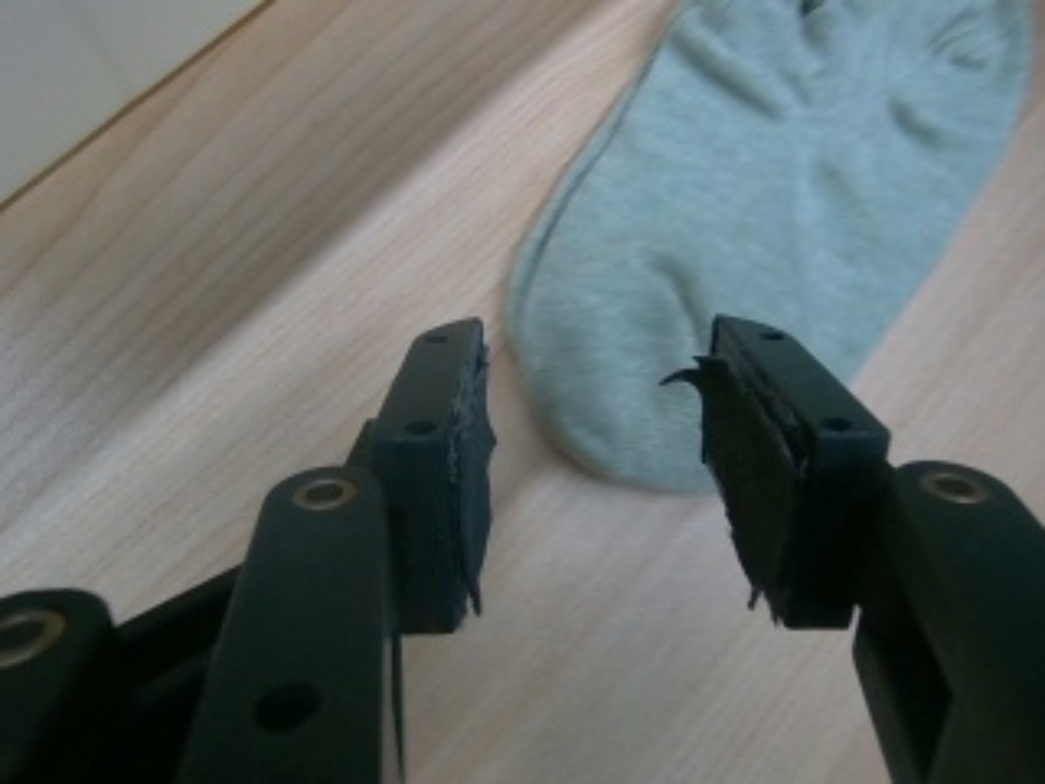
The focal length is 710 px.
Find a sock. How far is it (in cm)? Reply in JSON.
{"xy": [775, 174], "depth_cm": 15.7}
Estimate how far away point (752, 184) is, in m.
0.15
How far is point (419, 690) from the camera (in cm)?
13.5
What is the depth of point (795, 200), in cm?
15.8
